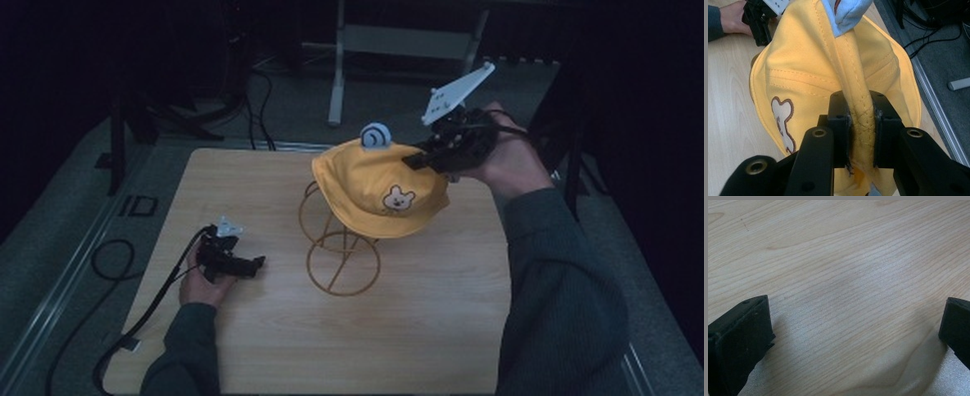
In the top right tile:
Let me know the depth of the stitched fabric near 861,122. Reply in plain English.
Answer:
That's 8.6 cm.
Let me know the depth of pixel 949,17. Reply in plain English.
Answer:
That's 153.4 cm.
Let me know the depth of pixel 777,60. Reply in plain English.
Answer:
That's 12.3 cm.
Let me know the depth of pixel 813,140. Reply in plain English.
Answer:
That's 6.8 cm.
Let me know the depth of pixel 878,9. Reply in plain English.
Answer:
That's 149.4 cm.
Let me know the depth of pixel 893,139. Reply in plain English.
Answer:
That's 7.9 cm.
